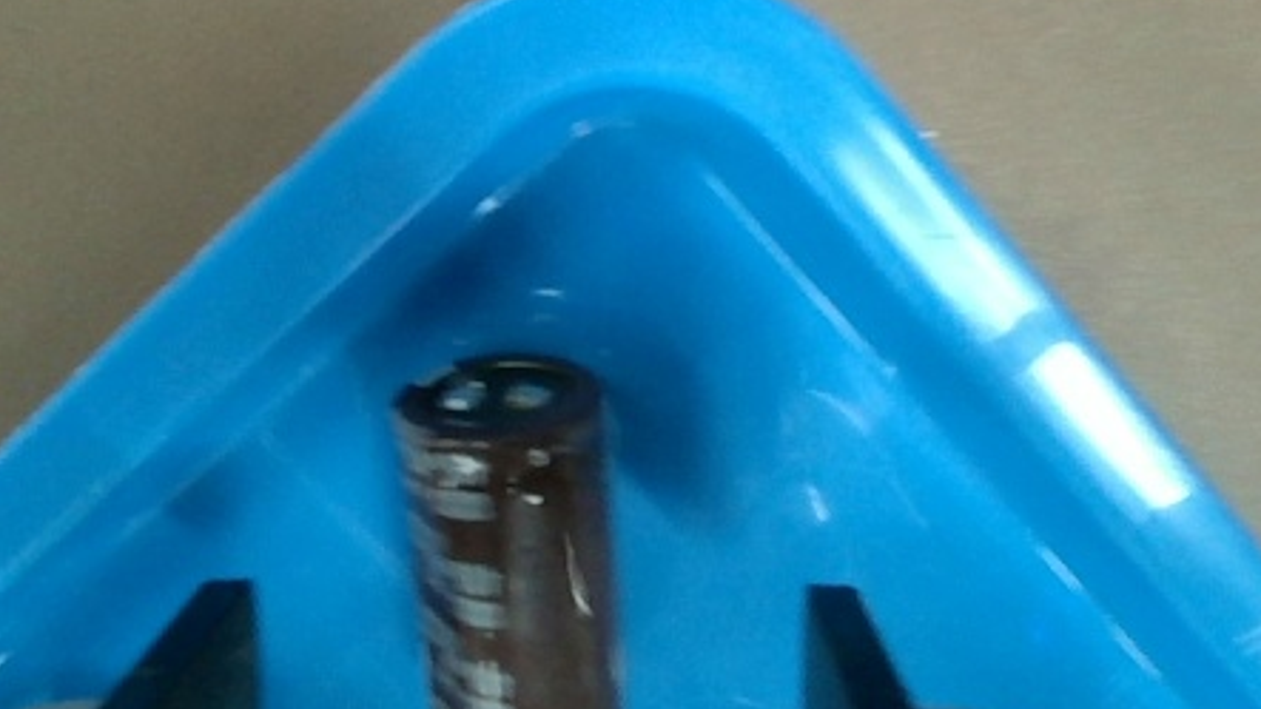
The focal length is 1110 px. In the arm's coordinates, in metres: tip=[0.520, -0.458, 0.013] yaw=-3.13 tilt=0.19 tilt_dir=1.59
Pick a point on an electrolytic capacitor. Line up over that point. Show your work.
Electrolytic capacitor: pixel (508, 579)
Going straight down, the gripper lands at: (529, 660)
Offset right in the picture ≈ -0.002 m
Offset up in the picture ≈ 0.017 m
Picture right, in the arm's axes = (cos(yaw), sin(yaw)) = (cos(-3.13), sin(-3.13)) = (-1.000, -0.012)
Picture up, in the arm's axes = (-sin(yaw), cos(yaw)) = (0.012, -1.000)
Move = offset right · picture right + offset up · picture up = -0.002 · (-1.000, -0.012) + 0.017 · (0.012, -1.000) = (0.002, -0.017) m
Target = tip + move = (0.520, -0.458) + (0.002, -0.017) = (0.522, -0.475) m
Distance to move = √(0.002² + (-0.017)²) = 0.017 m
Already lined up (within 0.02 m)? 0.017 < 0.02, so yes
